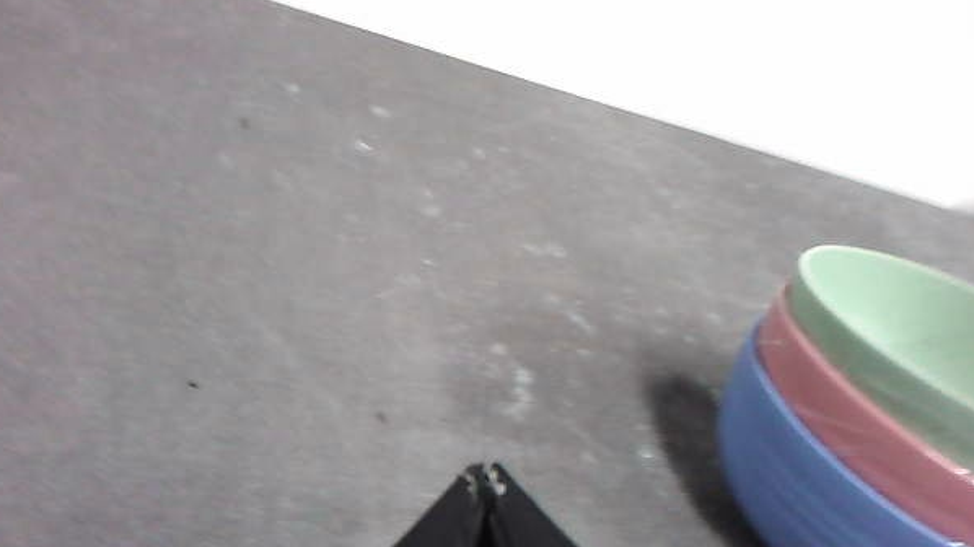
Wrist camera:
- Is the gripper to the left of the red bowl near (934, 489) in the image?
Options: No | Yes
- Yes
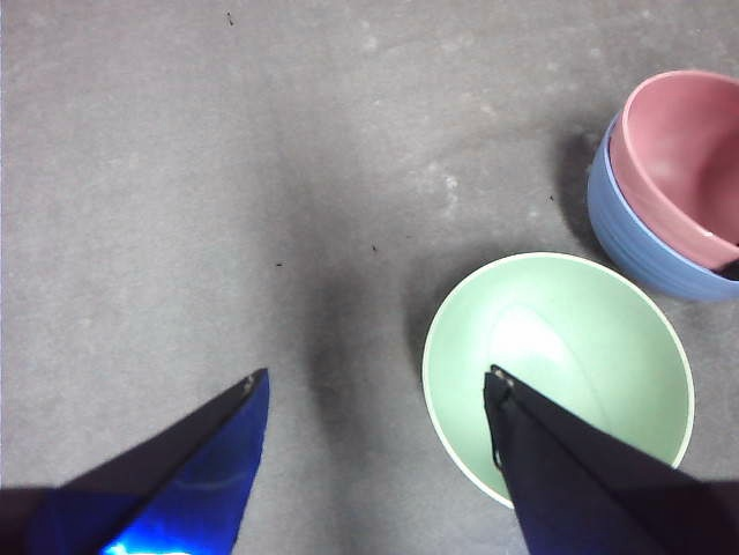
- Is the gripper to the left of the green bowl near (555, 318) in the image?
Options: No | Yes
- Yes
